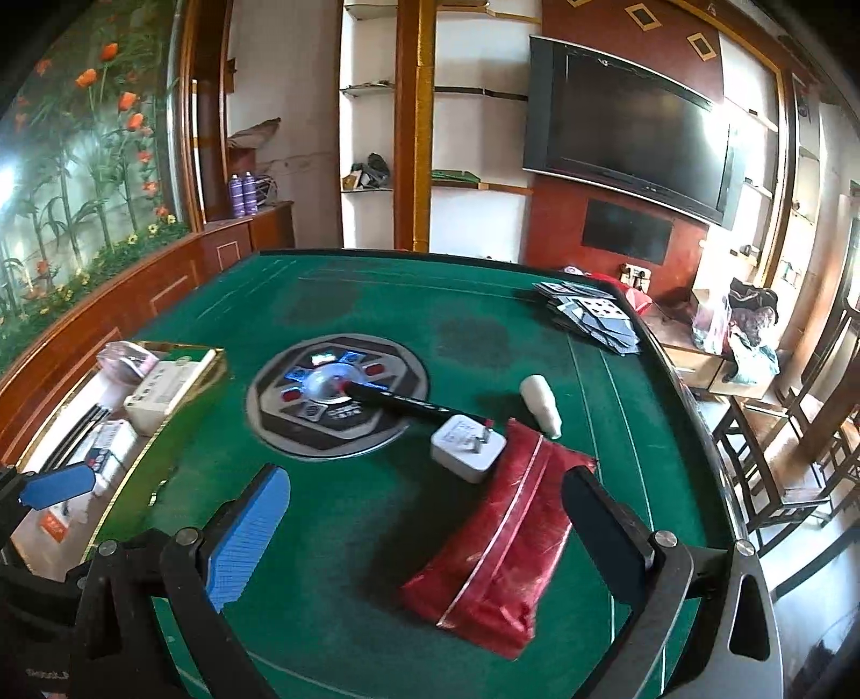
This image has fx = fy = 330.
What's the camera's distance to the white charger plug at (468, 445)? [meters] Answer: around 0.24 m
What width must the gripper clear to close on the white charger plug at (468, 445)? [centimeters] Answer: around 5 cm
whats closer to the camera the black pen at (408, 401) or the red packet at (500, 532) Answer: the red packet
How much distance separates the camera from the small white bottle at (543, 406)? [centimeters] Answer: around 29 cm
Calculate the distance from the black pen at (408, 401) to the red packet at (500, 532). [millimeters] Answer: around 146 mm
